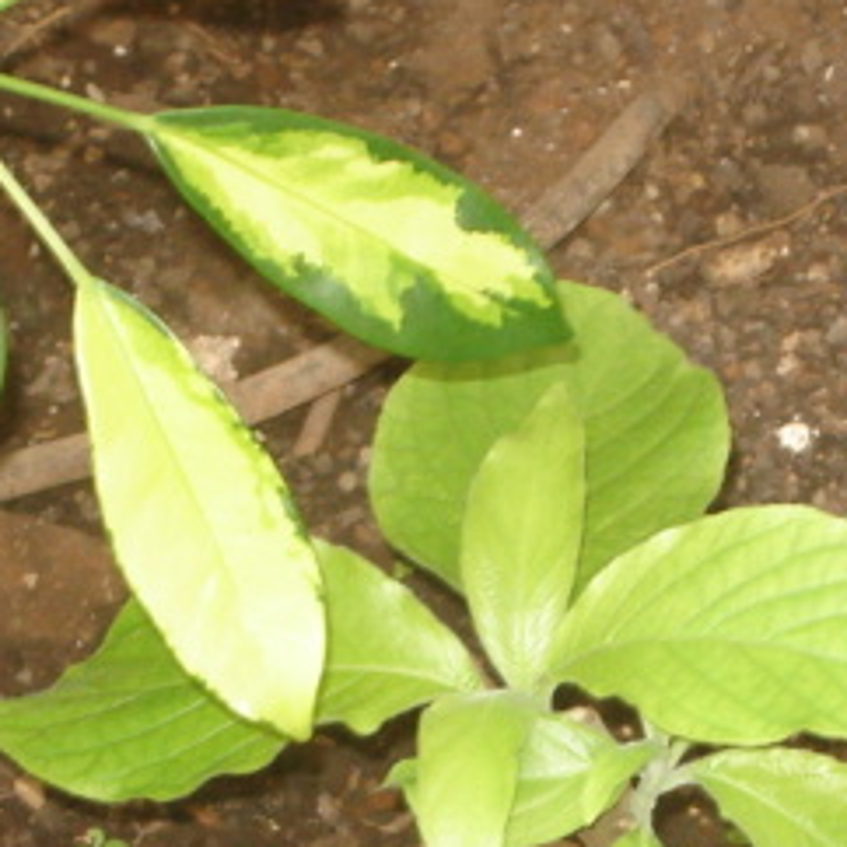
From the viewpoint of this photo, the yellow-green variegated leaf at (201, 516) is 651 mm away.
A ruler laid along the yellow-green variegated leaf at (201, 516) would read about 97 mm.
